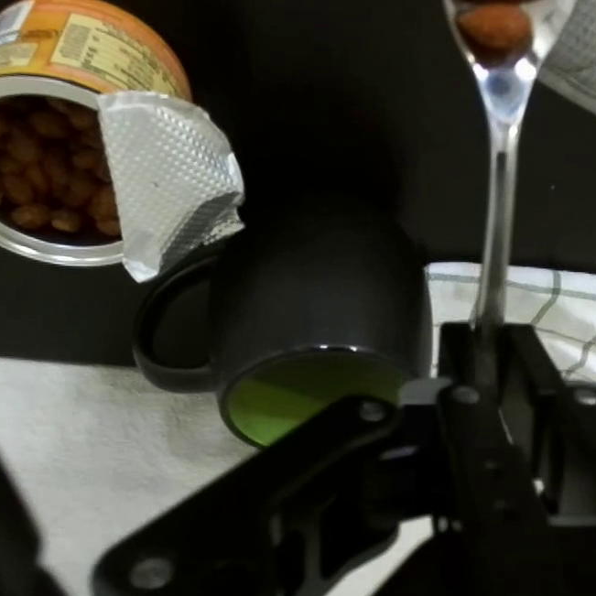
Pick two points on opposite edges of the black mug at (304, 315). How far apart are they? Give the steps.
True size ≈ 13.4 cm
Edges: (143, 371), (424, 274)
Size in pixels = √((424 − 143)² + (371 − 274)²) = 297 px
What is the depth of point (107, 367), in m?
0.433
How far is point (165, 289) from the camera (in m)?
0.326
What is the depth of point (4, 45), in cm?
22.8
